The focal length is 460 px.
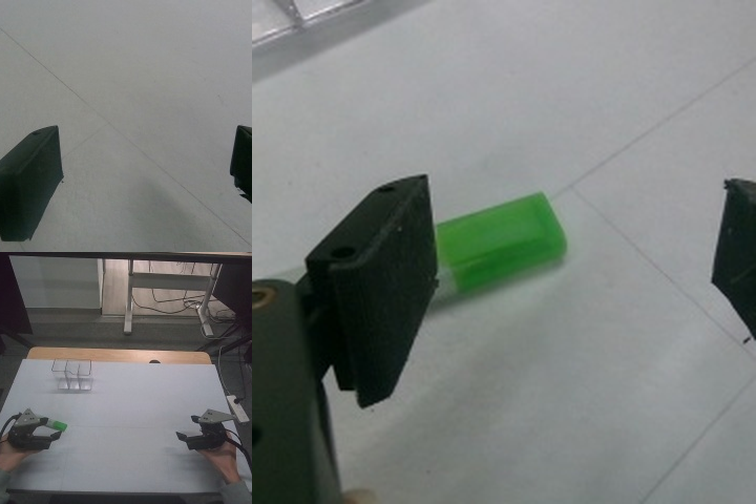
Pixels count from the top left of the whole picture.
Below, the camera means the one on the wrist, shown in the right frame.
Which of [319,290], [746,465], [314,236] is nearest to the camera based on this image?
[319,290]

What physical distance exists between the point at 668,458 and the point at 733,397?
0.029m

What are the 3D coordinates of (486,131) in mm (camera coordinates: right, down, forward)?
(-7, -51, 195)

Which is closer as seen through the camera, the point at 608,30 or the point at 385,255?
the point at 385,255

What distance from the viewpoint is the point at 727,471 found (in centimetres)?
12.8

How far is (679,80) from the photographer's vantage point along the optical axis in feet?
0.679

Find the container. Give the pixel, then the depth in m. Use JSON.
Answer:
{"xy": [259, 24], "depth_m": 0.230}

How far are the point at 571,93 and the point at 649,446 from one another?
150 mm

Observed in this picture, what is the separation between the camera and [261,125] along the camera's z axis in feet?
0.653

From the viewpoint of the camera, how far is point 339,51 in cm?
22.1

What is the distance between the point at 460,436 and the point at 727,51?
212mm

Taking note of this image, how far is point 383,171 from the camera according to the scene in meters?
0.186

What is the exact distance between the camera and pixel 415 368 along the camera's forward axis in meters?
0.148

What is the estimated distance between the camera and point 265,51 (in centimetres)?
22.1

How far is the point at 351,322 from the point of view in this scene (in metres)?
0.081

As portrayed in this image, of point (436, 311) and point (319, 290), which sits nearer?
point (319, 290)

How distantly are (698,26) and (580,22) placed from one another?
0.061 m

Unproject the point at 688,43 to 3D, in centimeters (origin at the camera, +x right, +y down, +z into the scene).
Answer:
(9.2, -10.4, 21.9)
